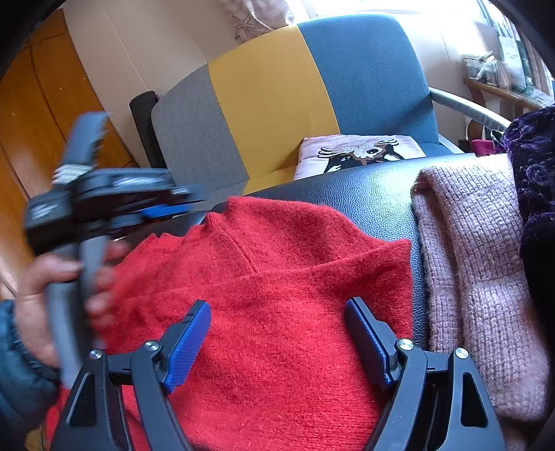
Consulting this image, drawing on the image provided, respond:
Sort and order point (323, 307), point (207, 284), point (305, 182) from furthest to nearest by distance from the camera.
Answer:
point (305, 182), point (207, 284), point (323, 307)

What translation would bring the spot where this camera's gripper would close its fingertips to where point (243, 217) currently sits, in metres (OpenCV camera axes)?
(-0.032, -0.061, 0.072)

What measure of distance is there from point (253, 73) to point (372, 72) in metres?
0.40

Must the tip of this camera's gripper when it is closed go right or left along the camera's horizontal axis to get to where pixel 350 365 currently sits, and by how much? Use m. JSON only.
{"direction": "right", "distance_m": 0.034}

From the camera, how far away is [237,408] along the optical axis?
84 mm

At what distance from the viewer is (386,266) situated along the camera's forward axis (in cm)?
10.7

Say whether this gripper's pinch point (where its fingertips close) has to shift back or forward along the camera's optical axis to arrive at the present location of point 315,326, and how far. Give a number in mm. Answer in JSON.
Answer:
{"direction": "back", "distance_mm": 22}

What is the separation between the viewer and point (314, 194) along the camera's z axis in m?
0.22

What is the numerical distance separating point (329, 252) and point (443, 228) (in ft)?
0.27

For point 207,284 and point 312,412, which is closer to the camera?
point 312,412

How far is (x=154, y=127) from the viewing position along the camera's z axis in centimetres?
76.7

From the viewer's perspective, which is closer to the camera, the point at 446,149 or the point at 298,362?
the point at 298,362

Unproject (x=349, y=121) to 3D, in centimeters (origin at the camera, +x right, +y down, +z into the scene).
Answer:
(23.8, -39.6, 59.3)

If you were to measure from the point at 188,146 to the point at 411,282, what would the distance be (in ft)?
3.00

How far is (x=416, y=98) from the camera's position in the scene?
47.1cm

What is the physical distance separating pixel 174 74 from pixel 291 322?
1235 millimetres

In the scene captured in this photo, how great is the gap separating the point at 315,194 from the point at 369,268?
12.4 centimetres

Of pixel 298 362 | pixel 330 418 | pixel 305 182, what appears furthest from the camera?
pixel 305 182

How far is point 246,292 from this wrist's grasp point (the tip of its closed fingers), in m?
0.02

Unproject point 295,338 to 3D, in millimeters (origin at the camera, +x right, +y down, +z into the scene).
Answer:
(10, 50, 104)

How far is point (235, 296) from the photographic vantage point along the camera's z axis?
0.449 ft

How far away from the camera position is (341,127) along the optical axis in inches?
24.16

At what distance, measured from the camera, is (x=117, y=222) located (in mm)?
139

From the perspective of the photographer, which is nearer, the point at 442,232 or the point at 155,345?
the point at 155,345

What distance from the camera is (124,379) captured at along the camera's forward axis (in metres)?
0.06

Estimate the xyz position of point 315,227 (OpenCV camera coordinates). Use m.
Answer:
(0.028, -0.011, 0.155)

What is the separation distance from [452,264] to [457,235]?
0.057 ft
